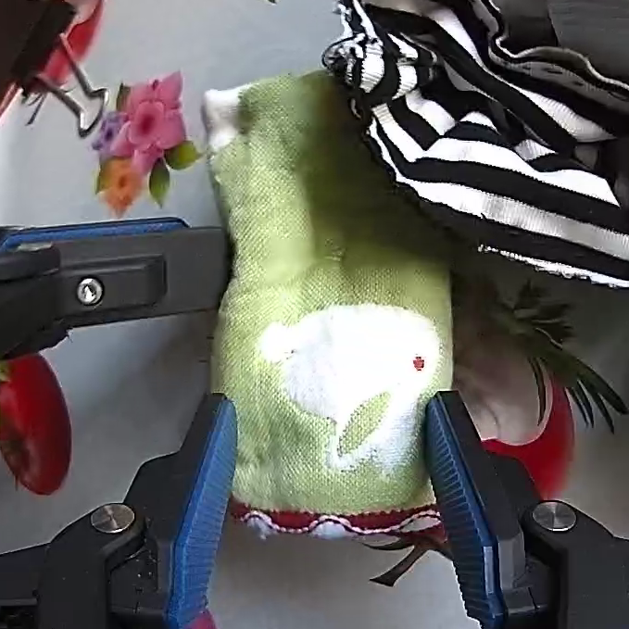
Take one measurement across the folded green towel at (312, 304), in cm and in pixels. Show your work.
Actual size ≈ 5.2 cm
Endpoints: (220, 304), (451, 304)
Apparent size = 451 - 220 = 231 px
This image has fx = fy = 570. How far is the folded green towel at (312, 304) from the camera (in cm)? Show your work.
Depth = focal length * actual size / apparent size = 570 * 5.2 / 231 = 12.8 cm
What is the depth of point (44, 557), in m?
0.07
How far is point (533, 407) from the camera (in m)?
0.13
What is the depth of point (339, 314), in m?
0.12
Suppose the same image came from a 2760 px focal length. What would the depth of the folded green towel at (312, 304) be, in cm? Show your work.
Depth = focal length * actual size / apparent size = 2760 * 5.2 / 231 = 62.1 cm
